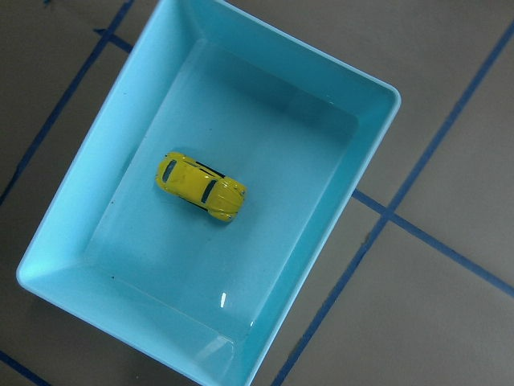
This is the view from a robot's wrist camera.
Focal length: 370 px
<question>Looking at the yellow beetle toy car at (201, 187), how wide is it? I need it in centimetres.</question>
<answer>4.4 cm, roughly.</answer>
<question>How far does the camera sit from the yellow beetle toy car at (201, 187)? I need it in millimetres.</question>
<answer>Looks like 411 mm.</answer>
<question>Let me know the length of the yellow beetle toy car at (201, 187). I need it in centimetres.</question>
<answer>Somewhere around 10.3 cm.</answer>
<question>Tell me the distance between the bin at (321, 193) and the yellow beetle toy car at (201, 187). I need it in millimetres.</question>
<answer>Roughly 139 mm.</answer>
